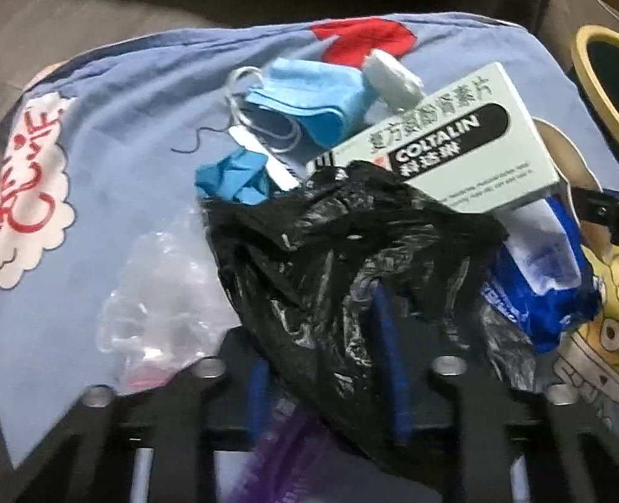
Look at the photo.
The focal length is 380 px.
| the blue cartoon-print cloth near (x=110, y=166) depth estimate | 218 mm |
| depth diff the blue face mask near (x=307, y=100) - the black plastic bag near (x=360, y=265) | 102 mm |
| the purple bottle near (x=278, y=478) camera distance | 149 mm |
